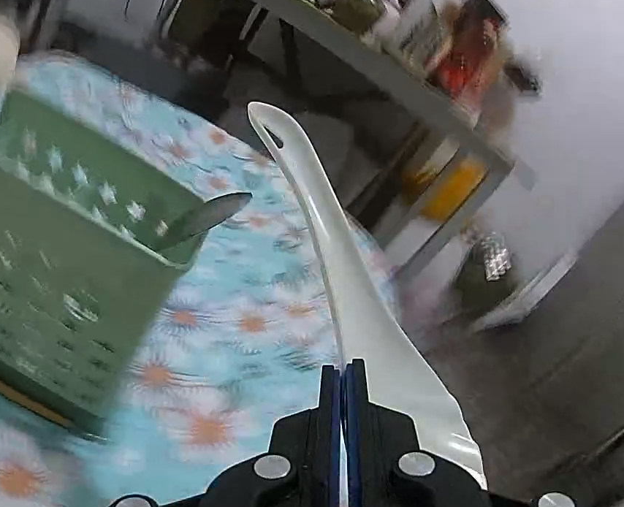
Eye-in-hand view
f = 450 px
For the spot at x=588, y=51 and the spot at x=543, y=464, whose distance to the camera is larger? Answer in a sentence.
My answer is the spot at x=588, y=51.
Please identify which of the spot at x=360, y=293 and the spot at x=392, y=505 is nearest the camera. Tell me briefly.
The spot at x=392, y=505, I think.
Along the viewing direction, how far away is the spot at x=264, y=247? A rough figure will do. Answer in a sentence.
The spot at x=264, y=247 sits about 0.46 metres away.
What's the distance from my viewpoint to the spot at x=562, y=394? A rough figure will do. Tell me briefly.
Approximately 1.68 metres.
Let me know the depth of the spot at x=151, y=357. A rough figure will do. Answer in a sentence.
It's 0.28 metres away.
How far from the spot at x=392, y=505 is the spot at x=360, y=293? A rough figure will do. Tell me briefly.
Just about 0.08 metres.
